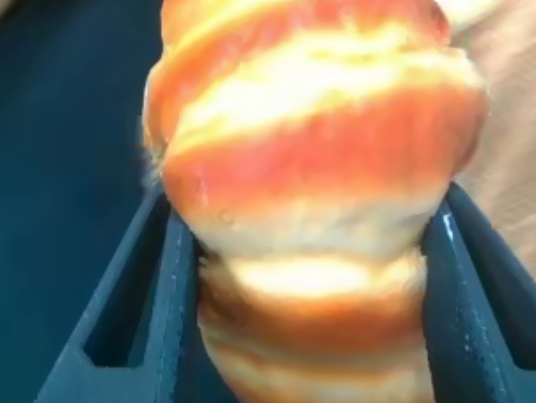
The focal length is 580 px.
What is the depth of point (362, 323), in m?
0.096
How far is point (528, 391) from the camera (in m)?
0.071
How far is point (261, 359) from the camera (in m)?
0.103
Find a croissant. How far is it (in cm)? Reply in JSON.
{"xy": [313, 110], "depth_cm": 8.5}
